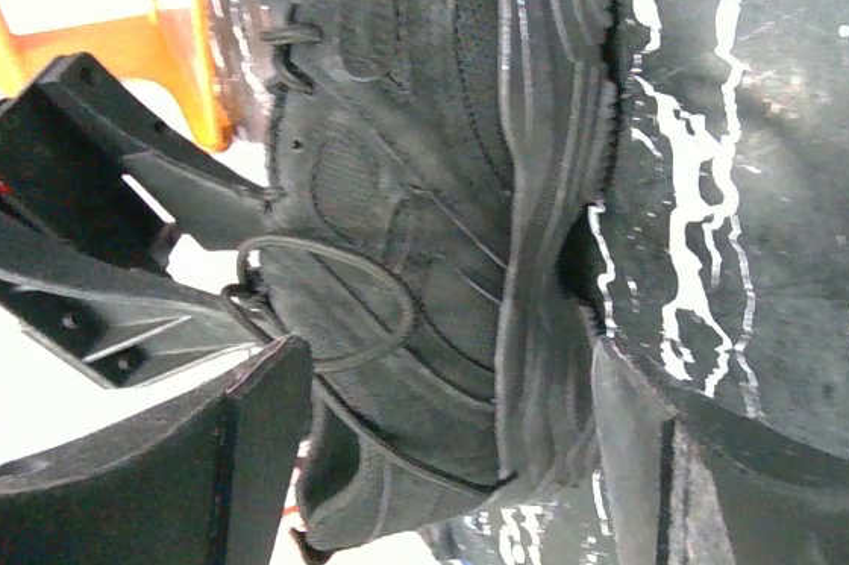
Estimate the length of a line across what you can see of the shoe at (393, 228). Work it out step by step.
Actual size ~ 10.5 cm
Opposite edges: (267, 223), (591, 238)
Size in the image = sqrt((591 - 267)**2 + (238 - 223)**2) = 324 px
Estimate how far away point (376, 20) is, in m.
0.166
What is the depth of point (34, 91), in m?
0.247
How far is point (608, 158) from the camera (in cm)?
19.5
